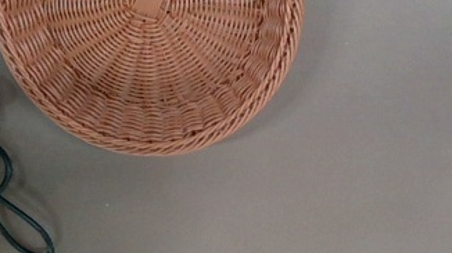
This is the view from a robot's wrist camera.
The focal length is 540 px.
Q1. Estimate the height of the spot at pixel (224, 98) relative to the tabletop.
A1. About 1.2 inches.

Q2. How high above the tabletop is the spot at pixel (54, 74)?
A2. About 1.2 inches.

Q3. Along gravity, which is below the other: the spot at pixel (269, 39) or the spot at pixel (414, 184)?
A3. The spot at pixel (414, 184).

